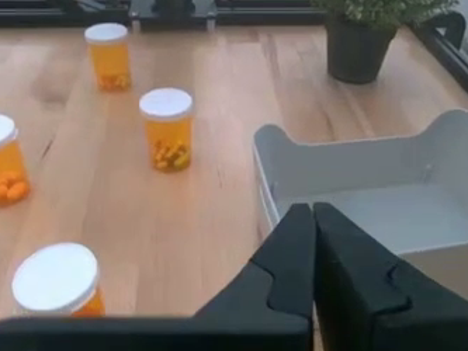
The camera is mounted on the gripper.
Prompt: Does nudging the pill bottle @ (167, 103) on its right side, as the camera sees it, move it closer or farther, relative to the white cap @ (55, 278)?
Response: closer

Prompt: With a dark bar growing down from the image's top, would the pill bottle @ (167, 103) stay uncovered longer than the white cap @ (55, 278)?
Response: no

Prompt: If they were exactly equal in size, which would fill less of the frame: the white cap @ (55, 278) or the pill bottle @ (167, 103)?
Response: the pill bottle

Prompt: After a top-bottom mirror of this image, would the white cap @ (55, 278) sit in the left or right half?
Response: left

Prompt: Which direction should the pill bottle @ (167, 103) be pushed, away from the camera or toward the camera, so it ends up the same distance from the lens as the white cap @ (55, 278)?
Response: toward the camera

